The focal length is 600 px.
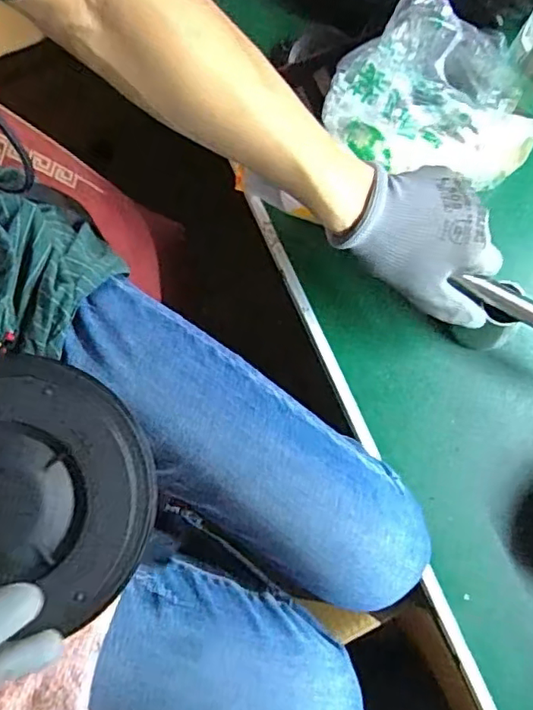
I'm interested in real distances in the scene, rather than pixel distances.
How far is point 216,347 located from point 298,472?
0.391 ft

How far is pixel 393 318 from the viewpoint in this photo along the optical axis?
538mm

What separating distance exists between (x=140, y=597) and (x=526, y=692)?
0.326 meters

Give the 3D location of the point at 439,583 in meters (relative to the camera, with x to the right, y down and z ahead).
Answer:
(0.141, 0.187, 0.501)

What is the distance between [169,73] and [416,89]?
7.88 inches

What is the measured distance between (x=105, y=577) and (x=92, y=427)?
65 millimetres

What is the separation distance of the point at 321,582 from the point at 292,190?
26.5 cm

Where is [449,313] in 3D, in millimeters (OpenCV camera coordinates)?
(140, -32, 463)

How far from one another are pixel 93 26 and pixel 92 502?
0.248m

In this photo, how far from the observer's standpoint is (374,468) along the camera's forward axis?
1.443 feet

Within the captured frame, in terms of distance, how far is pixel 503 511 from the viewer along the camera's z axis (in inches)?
20.59

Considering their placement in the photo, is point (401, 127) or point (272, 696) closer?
point (272, 696)

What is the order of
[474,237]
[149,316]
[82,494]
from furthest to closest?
[149,316] > [474,237] > [82,494]

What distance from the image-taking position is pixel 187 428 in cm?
42.4

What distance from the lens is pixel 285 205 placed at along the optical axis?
1.683ft

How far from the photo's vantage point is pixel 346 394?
526mm

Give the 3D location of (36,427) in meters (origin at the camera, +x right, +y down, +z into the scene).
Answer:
(-0.100, 0.031, 0.261)

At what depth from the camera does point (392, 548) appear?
0.405m

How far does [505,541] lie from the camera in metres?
0.518

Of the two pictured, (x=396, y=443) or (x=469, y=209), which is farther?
(x=396, y=443)

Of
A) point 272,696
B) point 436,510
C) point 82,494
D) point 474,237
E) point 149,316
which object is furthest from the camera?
point 436,510

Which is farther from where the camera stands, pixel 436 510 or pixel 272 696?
pixel 436 510

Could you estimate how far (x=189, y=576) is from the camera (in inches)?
17.31
